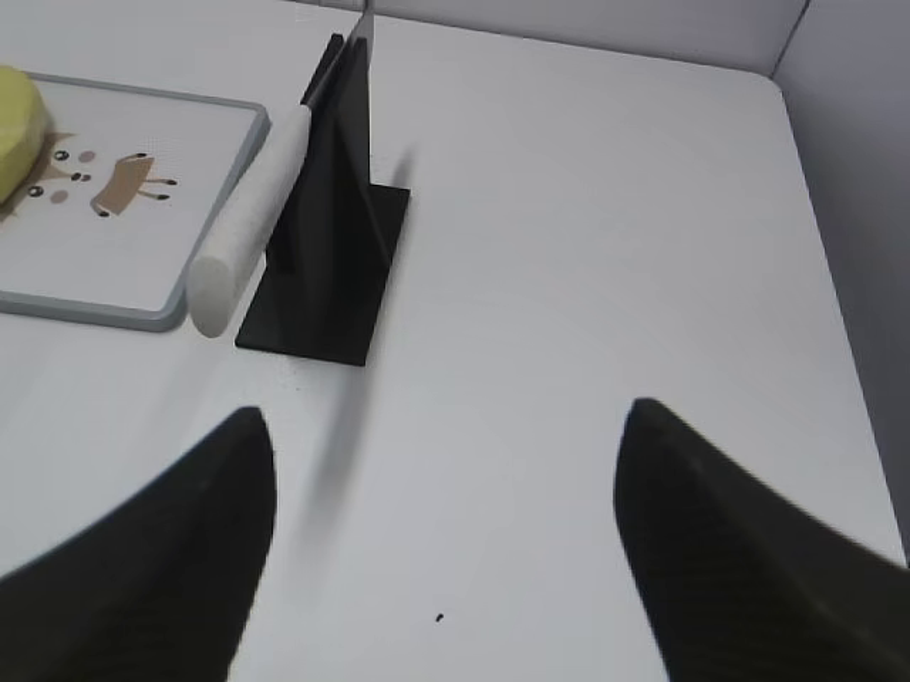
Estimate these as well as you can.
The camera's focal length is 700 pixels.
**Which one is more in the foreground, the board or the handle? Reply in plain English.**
In the comparison between the board and the handle, the closer to the camera is the handle.

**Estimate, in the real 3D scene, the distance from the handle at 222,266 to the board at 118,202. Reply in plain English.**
The distance of the handle at 222,266 from the board at 118,202 is about 25.8 centimeters.

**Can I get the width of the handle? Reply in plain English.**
Edge to edge, the handle spans 2.1 centimeters.

